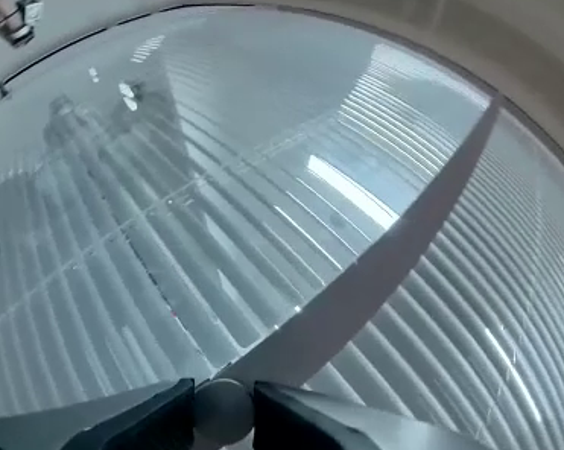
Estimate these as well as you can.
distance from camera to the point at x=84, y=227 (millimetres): 158
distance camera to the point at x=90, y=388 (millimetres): 89
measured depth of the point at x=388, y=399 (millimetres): 115
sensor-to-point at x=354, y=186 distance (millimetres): 218
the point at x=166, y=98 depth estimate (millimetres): 290
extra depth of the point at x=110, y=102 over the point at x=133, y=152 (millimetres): 67
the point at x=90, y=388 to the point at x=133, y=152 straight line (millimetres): 234
